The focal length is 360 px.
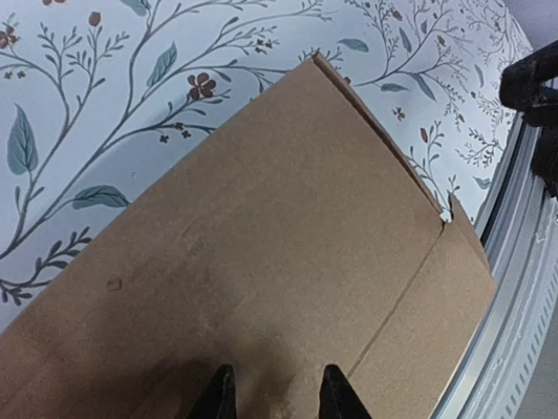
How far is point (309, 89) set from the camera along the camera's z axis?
0.418ft

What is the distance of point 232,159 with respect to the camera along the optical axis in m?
0.110

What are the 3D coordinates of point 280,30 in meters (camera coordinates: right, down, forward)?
(0.001, -0.105, 0.193)

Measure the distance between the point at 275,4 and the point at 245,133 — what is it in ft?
0.430

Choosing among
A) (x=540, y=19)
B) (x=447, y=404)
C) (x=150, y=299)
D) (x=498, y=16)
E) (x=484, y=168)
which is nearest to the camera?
(x=150, y=299)

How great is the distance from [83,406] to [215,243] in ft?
0.203

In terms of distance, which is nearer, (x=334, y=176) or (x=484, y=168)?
(x=334, y=176)

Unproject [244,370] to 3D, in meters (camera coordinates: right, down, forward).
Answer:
(-0.010, 0.048, 0.099)

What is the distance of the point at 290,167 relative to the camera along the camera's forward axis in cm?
11.8

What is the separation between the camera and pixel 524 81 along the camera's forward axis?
0.090 meters

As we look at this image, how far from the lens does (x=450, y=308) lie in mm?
134

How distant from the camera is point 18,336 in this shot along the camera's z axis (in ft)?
0.241

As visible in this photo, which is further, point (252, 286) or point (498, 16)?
point (498, 16)

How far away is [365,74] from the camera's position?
0.218 m

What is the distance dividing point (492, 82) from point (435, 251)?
0.277 meters

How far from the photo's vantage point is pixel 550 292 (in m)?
0.290

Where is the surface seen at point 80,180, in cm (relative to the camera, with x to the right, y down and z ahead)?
(-8.2, -1.2, 13.2)

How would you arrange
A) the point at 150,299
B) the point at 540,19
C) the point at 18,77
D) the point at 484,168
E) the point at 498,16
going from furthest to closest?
the point at 540,19, the point at 498,16, the point at 484,168, the point at 18,77, the point at 150,299

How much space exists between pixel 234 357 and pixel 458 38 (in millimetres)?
347

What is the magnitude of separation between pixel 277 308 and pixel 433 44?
0.272 m

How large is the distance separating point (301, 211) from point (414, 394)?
85mm

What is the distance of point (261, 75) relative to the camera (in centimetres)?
18.1

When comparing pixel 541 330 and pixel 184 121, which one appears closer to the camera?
pixel 184 121
